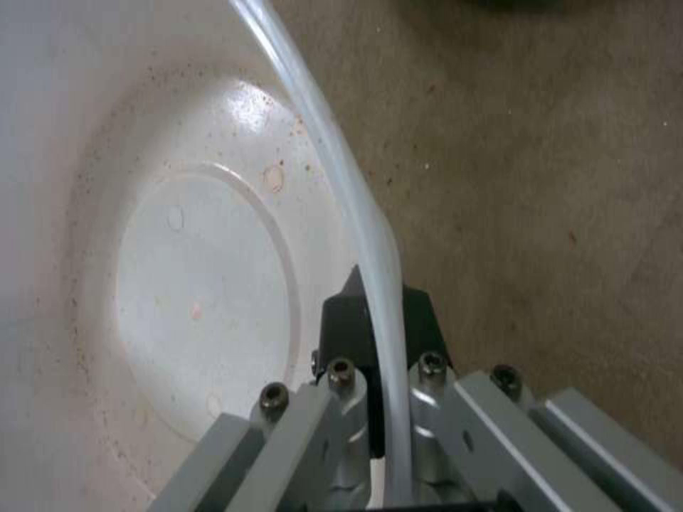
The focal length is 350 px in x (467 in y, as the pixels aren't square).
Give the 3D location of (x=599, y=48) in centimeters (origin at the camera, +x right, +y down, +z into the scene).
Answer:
(45.4, -27.9, 60.5)

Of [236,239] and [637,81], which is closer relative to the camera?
[236,239]

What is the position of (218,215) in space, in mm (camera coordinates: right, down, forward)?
(-65, -17, 182)

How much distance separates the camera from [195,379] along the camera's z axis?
0.627 feet

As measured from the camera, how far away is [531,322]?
66.2 cm

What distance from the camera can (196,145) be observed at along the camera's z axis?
180mm

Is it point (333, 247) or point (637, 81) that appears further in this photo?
point (637, 81)

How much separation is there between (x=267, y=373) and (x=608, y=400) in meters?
0.687

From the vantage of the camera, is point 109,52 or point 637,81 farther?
point 637,81

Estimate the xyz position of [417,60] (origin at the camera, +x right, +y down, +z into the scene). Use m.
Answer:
(0.162, -0.315, 0.731)

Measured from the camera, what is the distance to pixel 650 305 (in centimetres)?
58.9

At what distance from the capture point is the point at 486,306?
0.694 metres

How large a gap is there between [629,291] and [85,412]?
76.3 centimetres

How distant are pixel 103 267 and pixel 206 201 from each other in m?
0.070

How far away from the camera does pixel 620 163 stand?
60.0 centimetres

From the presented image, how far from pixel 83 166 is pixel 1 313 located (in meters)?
0.067

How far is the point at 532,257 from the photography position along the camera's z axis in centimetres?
66.0

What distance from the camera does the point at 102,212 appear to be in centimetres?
19.0

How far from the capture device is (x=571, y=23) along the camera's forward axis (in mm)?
620

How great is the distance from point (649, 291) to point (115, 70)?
0.772 metres

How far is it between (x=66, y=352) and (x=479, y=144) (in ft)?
2.269
